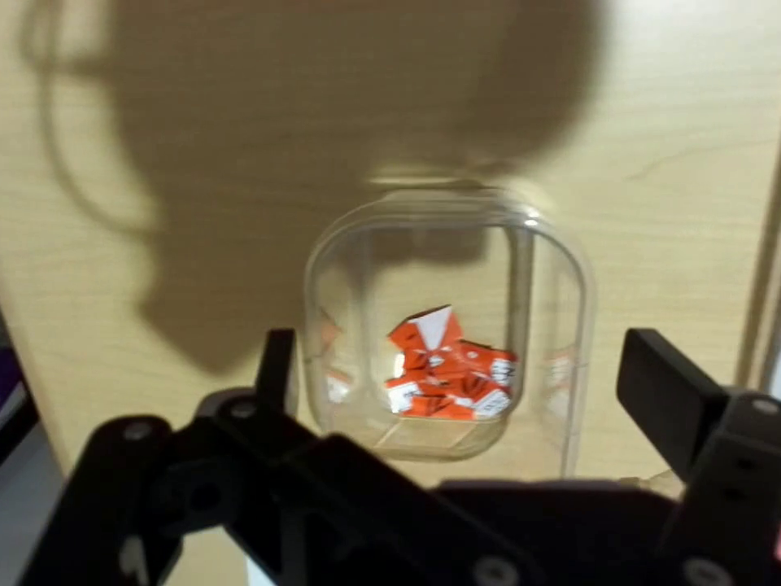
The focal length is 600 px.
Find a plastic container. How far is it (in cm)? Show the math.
Location: (450, 279)
Opposite edges: (306, 310), (589, 337)
Span in the image = sqrt((589 - 306)**2 + (337 - 310)**2) = 284 px
Physical span ~ 17.0 cm
Depth = focal length * physical span / span in the image = 600 * 17.0 / 284 = 35.9 cm
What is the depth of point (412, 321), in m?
0.364
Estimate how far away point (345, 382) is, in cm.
39.6
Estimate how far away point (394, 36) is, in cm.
29.6
